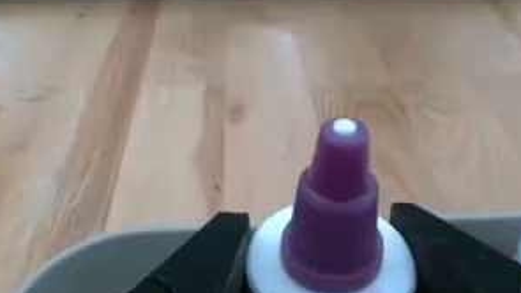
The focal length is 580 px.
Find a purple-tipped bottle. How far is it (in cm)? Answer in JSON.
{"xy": [332, 240], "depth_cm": 7.7}
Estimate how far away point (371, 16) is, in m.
0.317
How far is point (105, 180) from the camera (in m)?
0.214
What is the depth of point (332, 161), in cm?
7.4
